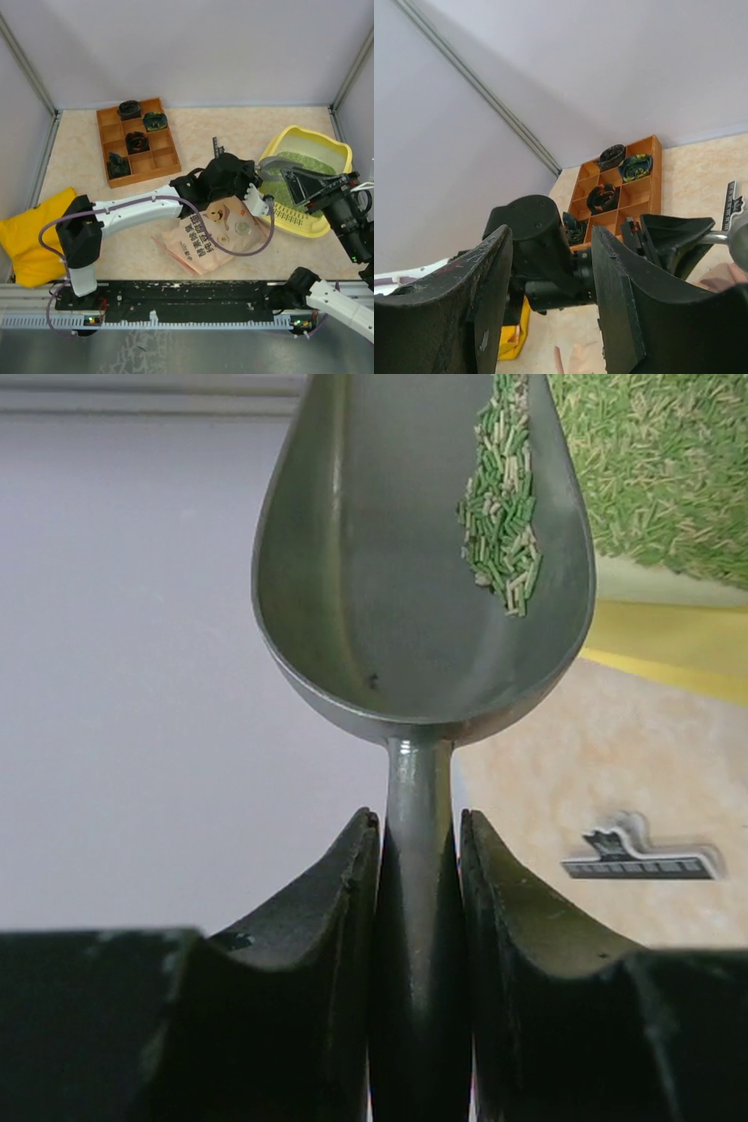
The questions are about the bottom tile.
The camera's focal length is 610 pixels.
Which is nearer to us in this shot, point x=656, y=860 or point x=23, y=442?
Point x=656, y=860 sits closer.
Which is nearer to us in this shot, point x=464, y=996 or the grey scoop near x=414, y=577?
Point x=464, y=996 sits closer.
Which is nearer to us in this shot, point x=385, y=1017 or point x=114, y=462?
Point x=385, y=1017 sits closer.
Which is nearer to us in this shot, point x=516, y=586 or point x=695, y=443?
Point x=516, y=586 sits closer.
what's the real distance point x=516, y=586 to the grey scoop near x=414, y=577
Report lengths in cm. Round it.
Roughly 3 cm.
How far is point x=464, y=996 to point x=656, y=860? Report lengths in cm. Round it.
It's about 30 cm.
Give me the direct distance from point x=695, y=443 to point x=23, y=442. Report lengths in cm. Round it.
58 cm or so.
